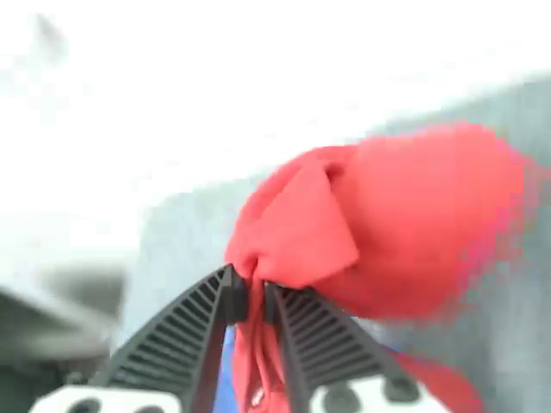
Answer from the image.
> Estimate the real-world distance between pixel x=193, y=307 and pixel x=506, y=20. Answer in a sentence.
Measured point to point, pixel x=193, y=307 and pixel x=506, y=20 are 388 millimetres apart.
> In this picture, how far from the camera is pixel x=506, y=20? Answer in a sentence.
From the lens, pixel x=506, y=20 is about 351 millimetres away.
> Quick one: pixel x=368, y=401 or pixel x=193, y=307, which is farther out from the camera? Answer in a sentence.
Comparing how far pixel x=193, y=307 and pixel x=368, y=401 are from the camera, the farther is pixel x=193, y=307.
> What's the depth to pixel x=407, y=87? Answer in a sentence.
Looking through the camera, pixel x=407, y=87 is about 389 millimetres away.
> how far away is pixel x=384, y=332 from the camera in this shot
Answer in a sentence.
Looking through the camera, pixel x=384, y=332 is about 317 millimetres away.
